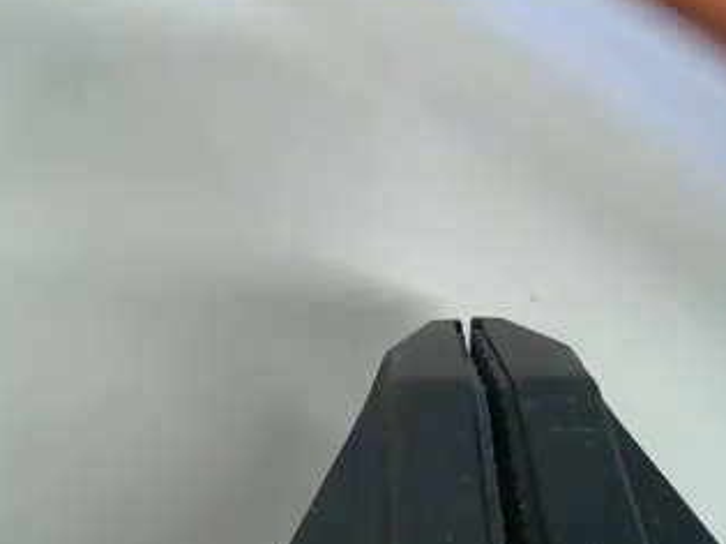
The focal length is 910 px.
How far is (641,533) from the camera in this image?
6.3cm

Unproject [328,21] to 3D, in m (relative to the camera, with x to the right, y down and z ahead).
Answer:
(-0.005, -0.035, 0.128)

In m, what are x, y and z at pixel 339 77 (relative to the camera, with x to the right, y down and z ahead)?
(-0.003, -0.027, 0.125)

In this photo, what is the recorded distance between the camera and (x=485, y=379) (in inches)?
3.11

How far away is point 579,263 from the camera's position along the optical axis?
0.119 metres

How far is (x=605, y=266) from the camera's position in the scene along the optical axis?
11.9 centimetres

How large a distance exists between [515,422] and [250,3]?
8.0 cm

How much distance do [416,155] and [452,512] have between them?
6.7 cm

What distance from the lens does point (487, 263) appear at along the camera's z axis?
0.386 feet

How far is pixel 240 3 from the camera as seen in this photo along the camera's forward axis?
0.417 ft

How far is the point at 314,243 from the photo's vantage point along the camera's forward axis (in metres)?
0.115

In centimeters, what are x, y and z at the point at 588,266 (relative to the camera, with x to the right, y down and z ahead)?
(3.0, -0.1, 11.9)

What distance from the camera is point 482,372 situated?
8.1 cm

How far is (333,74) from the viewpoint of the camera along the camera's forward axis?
0.410 ft
